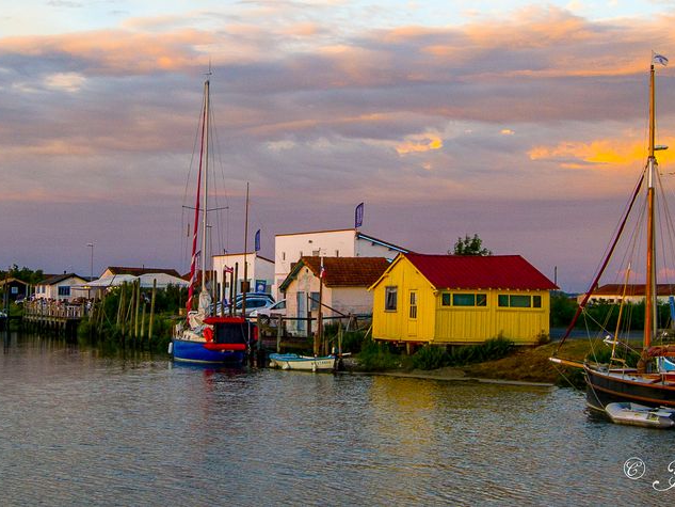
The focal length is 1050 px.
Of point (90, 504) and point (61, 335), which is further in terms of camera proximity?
point (61, 335)

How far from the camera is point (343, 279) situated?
50548 mm

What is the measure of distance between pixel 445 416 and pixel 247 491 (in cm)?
1037

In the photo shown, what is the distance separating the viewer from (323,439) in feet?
83.8

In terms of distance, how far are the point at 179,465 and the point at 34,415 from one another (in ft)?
29.0

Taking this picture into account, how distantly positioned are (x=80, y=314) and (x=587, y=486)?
61.2 metres

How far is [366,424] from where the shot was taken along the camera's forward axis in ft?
91.4

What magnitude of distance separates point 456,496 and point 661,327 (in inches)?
1586

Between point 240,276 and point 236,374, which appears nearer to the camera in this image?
point 236,374

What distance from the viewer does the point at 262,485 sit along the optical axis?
66.9 ft

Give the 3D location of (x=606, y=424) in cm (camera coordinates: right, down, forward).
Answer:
(697, 443, 2764)

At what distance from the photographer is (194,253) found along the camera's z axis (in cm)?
5093

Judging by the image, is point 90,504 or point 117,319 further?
point 117,319

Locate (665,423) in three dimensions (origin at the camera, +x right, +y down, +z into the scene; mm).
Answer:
(8176, 4230, 26602)

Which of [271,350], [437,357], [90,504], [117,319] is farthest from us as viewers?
[117,319]

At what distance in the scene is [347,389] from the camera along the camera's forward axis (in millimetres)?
35811

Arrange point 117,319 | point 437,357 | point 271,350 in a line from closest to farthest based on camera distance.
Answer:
point 437,357 → point 271,350 → point 117,319

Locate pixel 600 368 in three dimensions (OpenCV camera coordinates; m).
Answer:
(7.55, 3.31, 30.56)

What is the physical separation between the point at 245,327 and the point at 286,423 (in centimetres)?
1878

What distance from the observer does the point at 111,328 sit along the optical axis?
6827 centimetres

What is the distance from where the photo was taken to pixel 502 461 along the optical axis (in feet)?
74.8

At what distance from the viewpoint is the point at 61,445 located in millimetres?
24282

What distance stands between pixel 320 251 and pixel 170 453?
39.4 m
